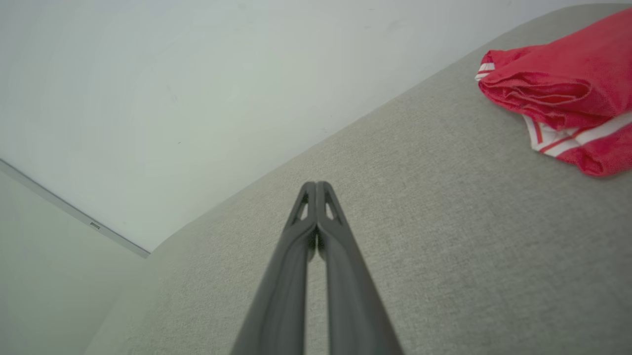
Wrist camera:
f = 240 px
Relative to the surface at (359, 124), the surface at (77, 340) is further back by 13.9 inches.
The estimated depth of the surface at (541, 82) from the camera is 7.1 inches.
The distance from the camera to the surface at (466, 158) exceeds that to the surface at (553, 80) by 2.1 inches.
In the real scene, the surface at (359, 124) and the surface at (466, 158) are separated by 8.8 inches, point to point.
